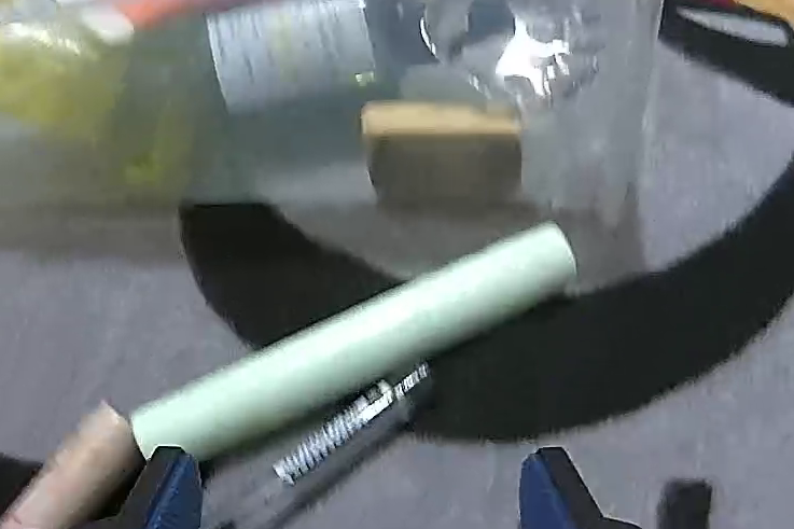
The longest side of the pale green tube @ x=483, y=289 is approximately 10.5cm.
The width across the pale green tube @ x=483, y=289 works out to 1.6cm.
The distance from the camera to the pale green tube @ x=483, y=289 is 14.5cm.
